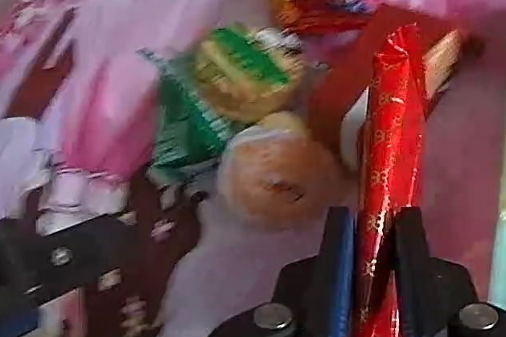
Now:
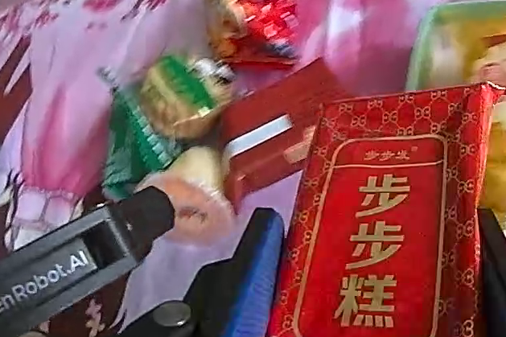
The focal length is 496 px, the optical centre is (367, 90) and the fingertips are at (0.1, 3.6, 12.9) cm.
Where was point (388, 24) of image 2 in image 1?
out of view
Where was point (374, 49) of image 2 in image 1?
[464, 11]
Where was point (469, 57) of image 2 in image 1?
out of view
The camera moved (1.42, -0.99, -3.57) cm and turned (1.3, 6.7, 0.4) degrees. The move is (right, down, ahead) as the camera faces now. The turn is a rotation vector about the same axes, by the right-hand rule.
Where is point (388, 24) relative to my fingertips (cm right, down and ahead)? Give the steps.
Same point in image 1: out of view, so can't triangulate
Depth by eye ≈ 27.5 cm
Right of the camera = (x - centre x) · depth / focal length = (388 - 367) · 27.5 / 496 = 1.2 cm
Down from the camera = (y - centre y) · depth / focal length = (24 - 90) · 27.5 / 496 = -3.7 cm
Offset = (right, down, depth) - fingertips = (1.2, -3.7, 27.5) - (0.1, 3.6, 12.9) = (1.1, -7.3, 14.6) cm
Between the fingers? no
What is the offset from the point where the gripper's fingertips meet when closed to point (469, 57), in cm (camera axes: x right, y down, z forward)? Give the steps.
Same point in image 1: out of view, so can't triangulate
Depth by eye ≈ 19.8 cm
Right of the camera = (x - centre x) · depth / focal length = (469 - 367) · 19.8 / 496 = 4.1 cm
Down from the camera = (y - centre y) · depth / focal length = (57 - 90) · 19.8 / 496 = -1.3 cm
Offset = (right, down, depth) - fingertips = (4.1, -1.3, 19.8) - (0.1, 3.6, 12.9) = (4.0, -4.9, 6.9) cm
Between the fingers? no
